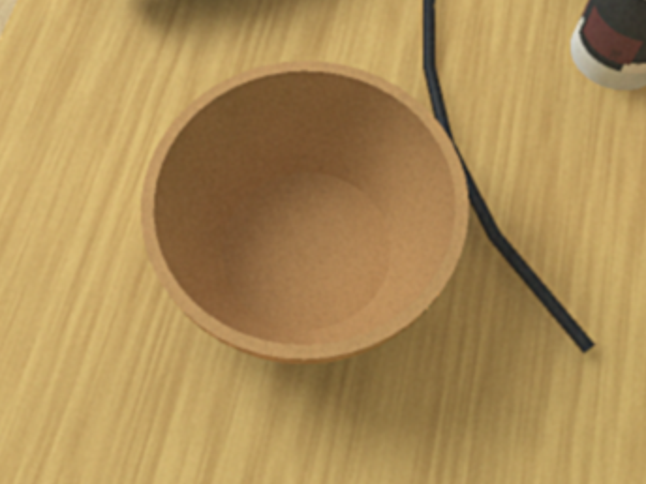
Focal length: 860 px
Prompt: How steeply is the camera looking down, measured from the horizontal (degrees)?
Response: 68

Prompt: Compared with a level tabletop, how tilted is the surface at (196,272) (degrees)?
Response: 63

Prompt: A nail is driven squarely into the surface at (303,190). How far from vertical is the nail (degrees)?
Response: 0

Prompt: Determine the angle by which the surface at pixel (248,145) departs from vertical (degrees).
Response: 27

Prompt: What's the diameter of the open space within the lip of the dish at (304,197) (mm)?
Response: 117

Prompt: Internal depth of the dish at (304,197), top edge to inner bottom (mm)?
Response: 53

